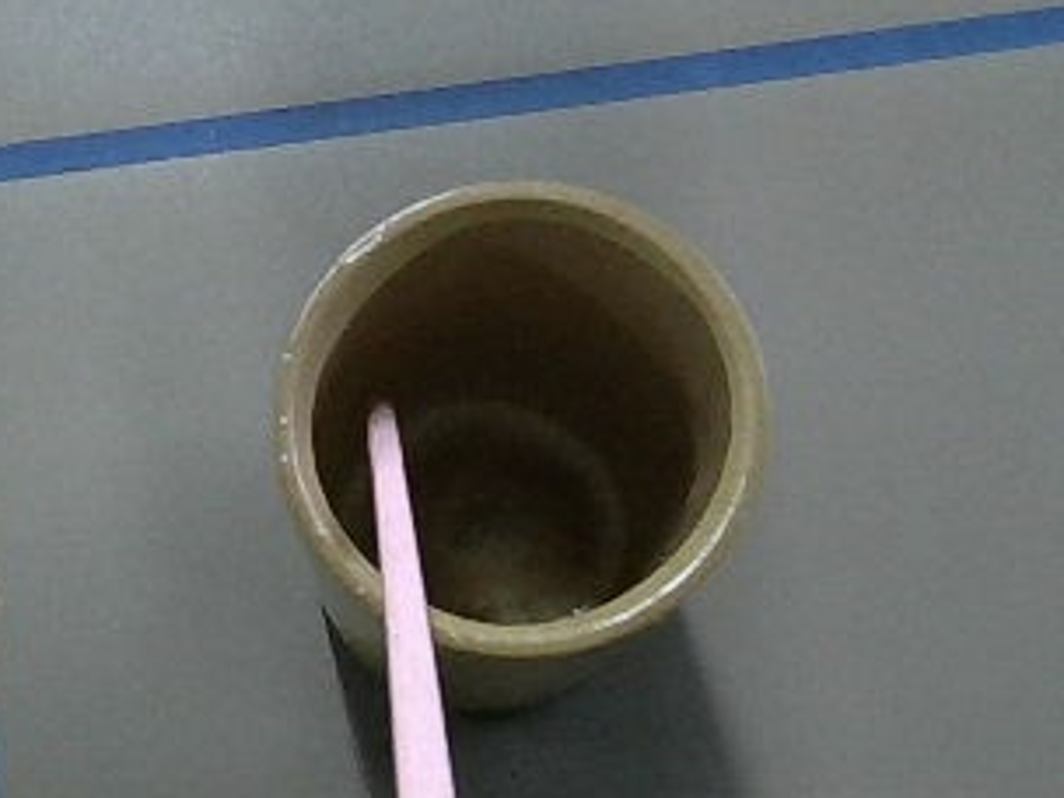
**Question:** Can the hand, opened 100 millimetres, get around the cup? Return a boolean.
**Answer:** true

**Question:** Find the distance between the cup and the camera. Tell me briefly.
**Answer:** It's 347 millimetres away.

